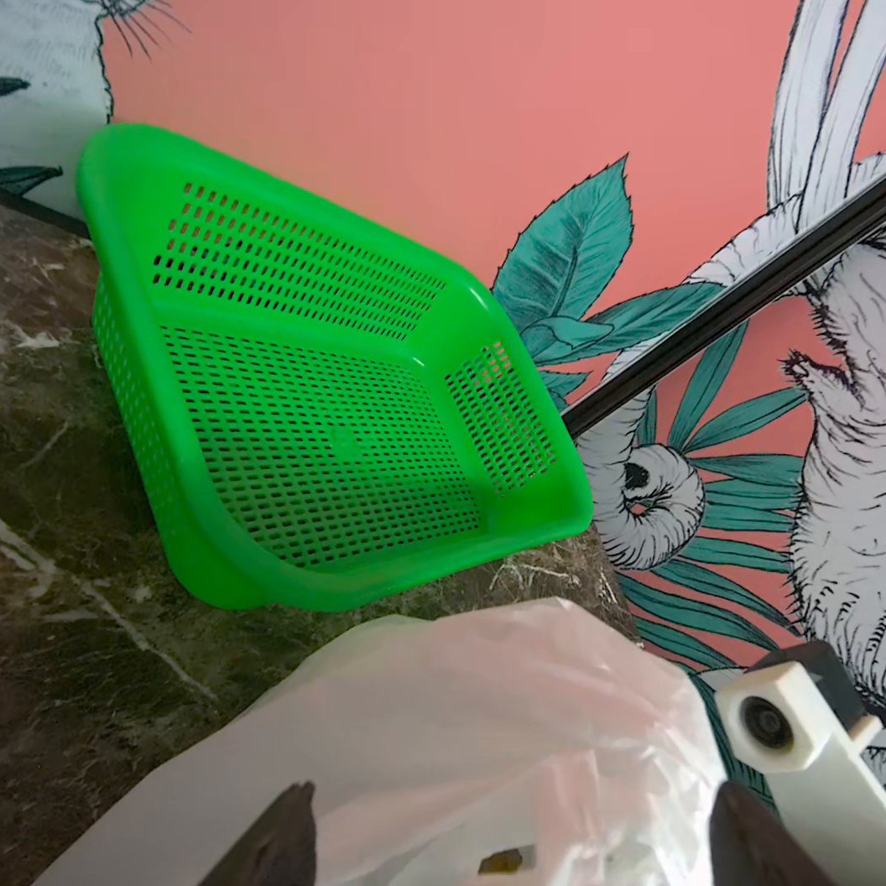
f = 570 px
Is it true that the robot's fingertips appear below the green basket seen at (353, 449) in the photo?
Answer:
yes
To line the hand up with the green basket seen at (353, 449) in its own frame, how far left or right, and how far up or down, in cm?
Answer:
11.9 left, then 8.9 down
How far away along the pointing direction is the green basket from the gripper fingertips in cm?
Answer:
35.1
